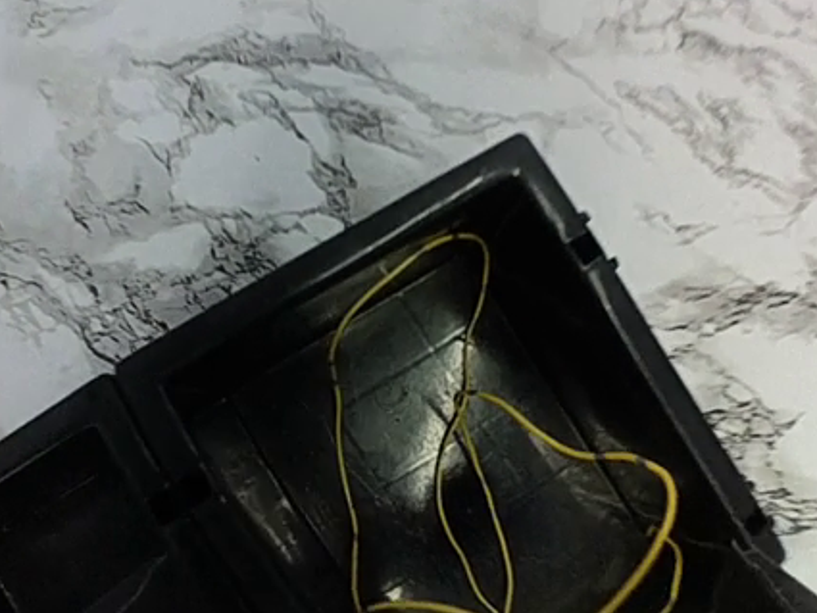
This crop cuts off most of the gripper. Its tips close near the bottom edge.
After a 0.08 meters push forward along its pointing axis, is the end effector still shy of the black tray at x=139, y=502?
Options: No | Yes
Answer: No
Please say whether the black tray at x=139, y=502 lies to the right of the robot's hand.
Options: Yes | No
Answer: No
